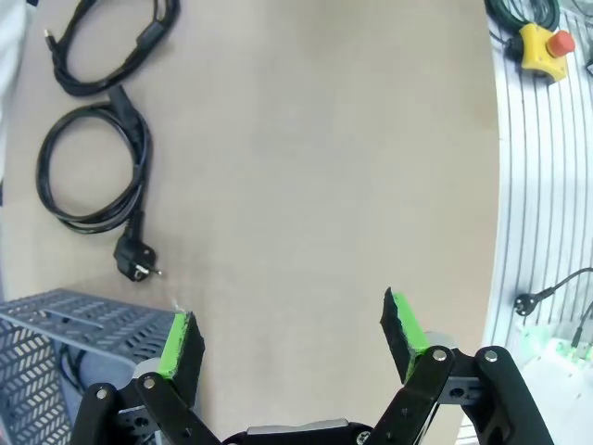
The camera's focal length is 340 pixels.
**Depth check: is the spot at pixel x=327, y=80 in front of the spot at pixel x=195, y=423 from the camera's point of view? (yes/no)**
No

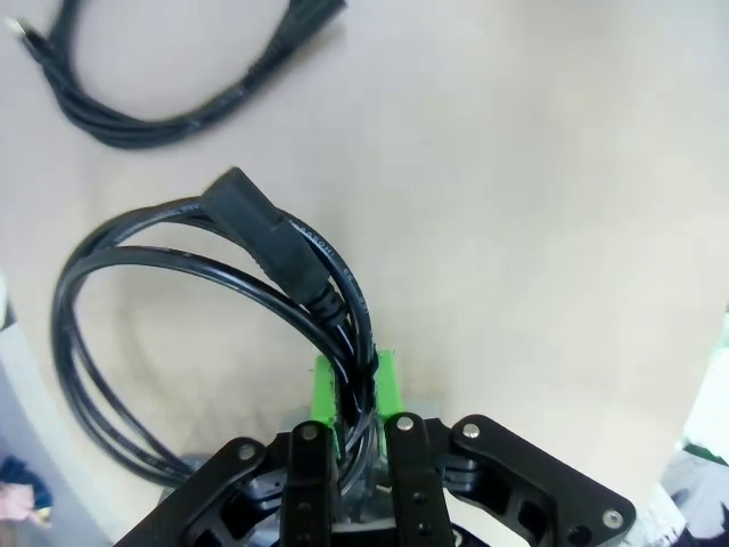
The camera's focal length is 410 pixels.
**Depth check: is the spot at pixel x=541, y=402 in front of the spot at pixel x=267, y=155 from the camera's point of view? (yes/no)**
No

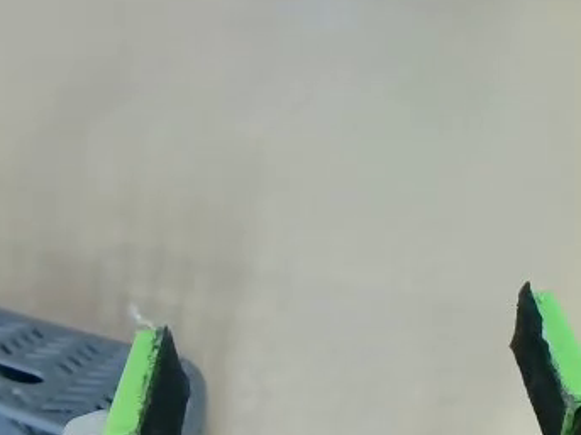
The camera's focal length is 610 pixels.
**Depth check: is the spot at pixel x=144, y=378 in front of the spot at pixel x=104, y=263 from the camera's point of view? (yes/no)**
Yes

